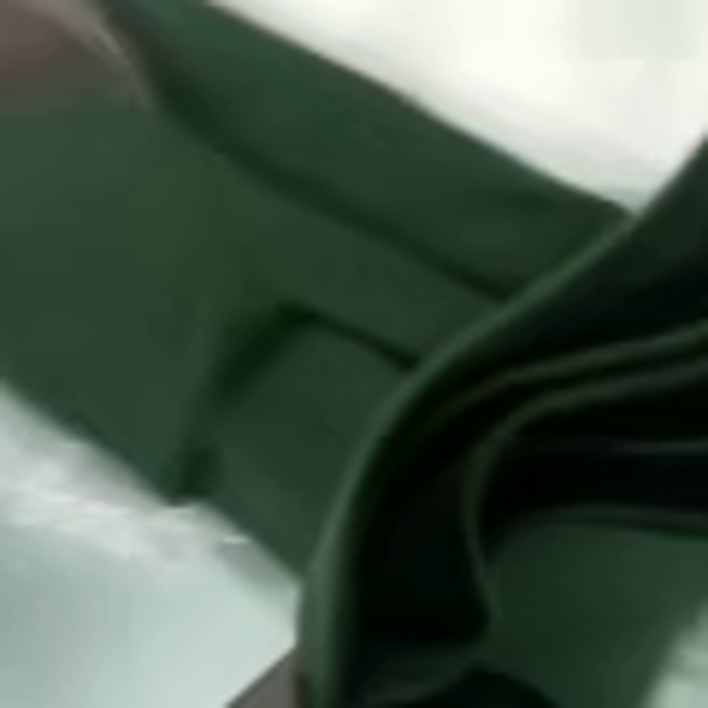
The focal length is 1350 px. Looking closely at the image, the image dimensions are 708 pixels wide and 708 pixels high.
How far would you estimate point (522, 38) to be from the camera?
1.432 ft

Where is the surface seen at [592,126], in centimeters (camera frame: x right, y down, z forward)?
(7.4, -7.0, 42.3)

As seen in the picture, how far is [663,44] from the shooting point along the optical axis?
412mm

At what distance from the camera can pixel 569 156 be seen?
1.400 ft

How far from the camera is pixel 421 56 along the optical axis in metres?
0.46

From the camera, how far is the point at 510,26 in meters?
0.44

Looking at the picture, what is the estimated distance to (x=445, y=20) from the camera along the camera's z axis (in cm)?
45.2

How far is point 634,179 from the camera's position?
41.4 cm

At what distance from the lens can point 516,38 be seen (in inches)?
17.24

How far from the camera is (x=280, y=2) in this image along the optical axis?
1.605ft
